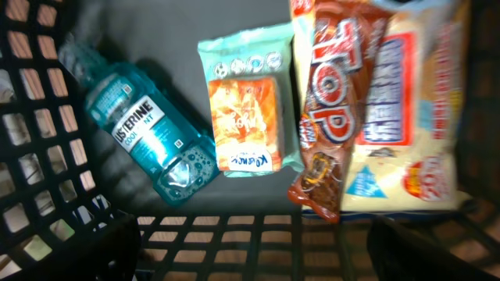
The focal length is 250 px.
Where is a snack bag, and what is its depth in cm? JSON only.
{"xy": [351, 23], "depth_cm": 17.7}
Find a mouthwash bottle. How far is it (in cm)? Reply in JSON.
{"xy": [129, 108], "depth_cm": 22.3}
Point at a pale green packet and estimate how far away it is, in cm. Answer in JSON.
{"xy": [248, 54], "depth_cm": 21.0}
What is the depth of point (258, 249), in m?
0.210
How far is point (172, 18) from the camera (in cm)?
23.1
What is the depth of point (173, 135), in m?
0.227
